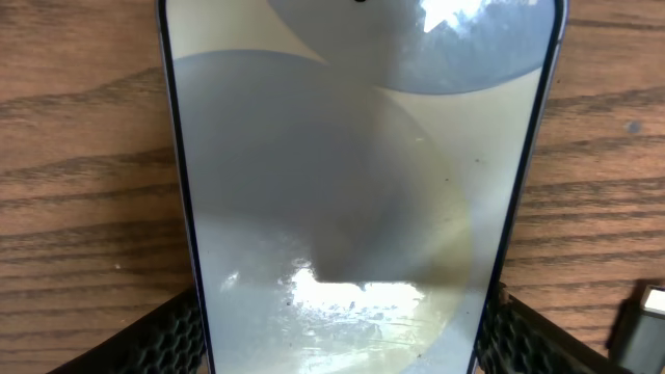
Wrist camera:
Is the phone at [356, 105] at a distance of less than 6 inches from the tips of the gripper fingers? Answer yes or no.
Yes.
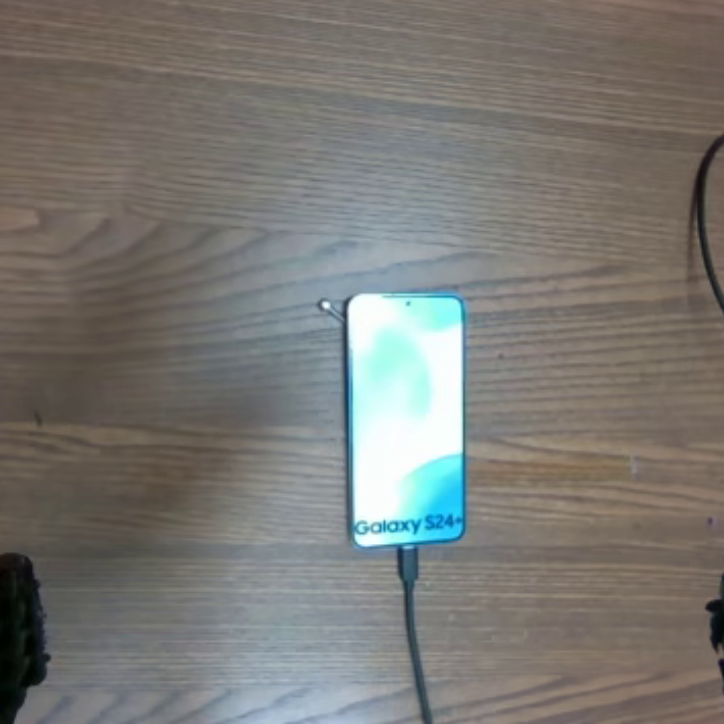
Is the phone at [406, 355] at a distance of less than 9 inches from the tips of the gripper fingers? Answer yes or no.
No.
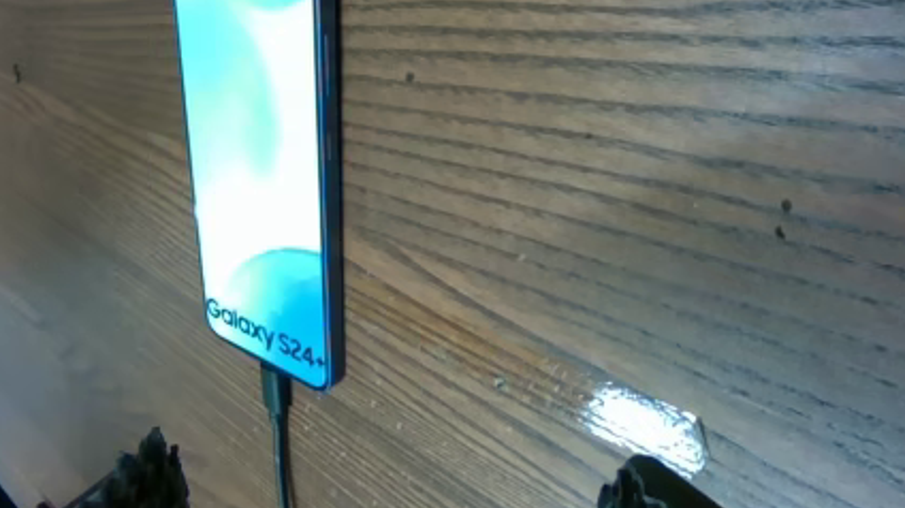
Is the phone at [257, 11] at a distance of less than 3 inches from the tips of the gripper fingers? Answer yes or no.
No.
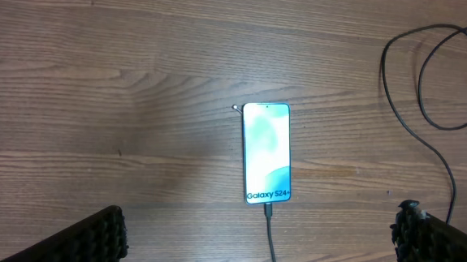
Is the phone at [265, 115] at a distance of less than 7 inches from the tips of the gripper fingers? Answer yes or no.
No.
